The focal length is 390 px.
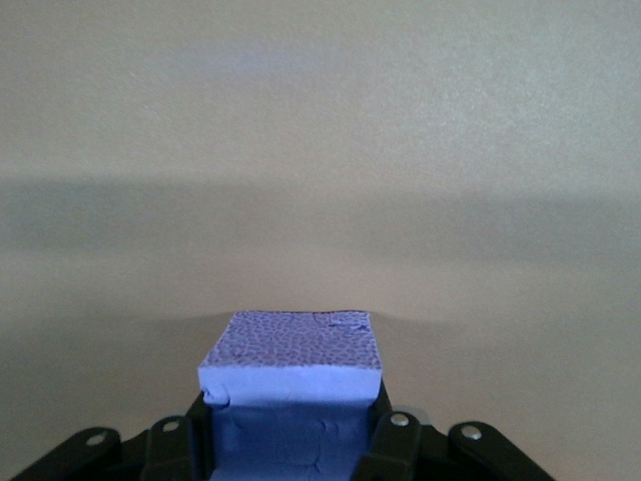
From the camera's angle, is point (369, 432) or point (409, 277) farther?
point (409, 277)

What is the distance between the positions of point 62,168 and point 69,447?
0.11 meters

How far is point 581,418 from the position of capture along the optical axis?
19.4 cm

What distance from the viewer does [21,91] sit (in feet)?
0.50

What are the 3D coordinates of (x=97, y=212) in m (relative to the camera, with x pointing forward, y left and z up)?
(0.163, 0.095, 0.012)

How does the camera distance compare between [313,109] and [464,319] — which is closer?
[313,109]

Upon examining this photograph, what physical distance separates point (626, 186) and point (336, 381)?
15.6 centimetres

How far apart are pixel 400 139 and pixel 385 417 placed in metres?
0.11

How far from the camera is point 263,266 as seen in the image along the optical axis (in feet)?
0.56

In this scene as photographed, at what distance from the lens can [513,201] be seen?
0.17 m

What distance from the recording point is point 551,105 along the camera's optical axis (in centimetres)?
16.1

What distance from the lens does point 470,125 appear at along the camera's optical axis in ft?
0.53

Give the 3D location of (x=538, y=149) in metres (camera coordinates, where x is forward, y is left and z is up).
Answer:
(0.165, -0.092, 0.040)

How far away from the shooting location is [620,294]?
0.593 feet

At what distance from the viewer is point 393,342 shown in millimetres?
182

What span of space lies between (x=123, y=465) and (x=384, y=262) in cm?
11.8

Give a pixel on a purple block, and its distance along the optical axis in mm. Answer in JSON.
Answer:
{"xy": [292, 351], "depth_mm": 128}

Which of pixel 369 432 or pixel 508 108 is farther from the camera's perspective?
pixel 508 108
